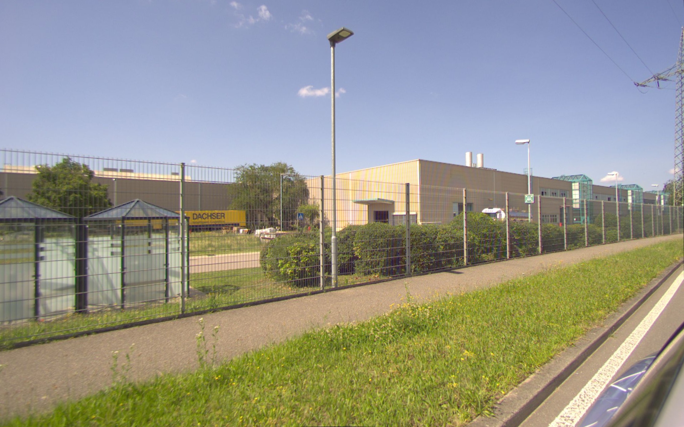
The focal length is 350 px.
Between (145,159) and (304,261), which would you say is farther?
(304,261)

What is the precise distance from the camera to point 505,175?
63.5m

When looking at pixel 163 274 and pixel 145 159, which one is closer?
pixel 145 159

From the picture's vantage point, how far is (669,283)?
7.44 metres

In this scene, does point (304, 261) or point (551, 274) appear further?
point (304, 261)

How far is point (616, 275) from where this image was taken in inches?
290

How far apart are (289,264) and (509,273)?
5281 millimetres

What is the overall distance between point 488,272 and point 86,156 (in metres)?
8.21

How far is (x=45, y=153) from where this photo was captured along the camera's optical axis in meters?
3.99

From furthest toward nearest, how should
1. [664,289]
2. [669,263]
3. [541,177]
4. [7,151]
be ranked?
[541,177]
[669,263]
[664,289]
[7,151]

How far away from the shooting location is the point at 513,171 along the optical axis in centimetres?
6532

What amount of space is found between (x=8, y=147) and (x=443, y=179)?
173 ft

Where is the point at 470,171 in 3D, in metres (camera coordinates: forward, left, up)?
(57.24, -21.54, 5.89)

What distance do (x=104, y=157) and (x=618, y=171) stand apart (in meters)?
56.2

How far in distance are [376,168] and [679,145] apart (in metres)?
57.9

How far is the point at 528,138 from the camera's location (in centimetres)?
2570

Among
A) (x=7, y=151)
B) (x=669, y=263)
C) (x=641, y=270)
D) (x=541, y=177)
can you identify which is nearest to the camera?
(x=7, y=151)

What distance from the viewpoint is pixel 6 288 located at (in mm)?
7721

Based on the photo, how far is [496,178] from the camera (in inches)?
2433

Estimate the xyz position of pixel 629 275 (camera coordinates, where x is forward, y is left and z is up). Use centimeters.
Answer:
(743, -613, -133)

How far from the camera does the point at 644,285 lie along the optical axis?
666 centimetres

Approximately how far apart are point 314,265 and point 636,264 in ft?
26.0

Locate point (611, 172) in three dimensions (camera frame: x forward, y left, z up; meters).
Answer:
(45.41, -35.22, 4.65)
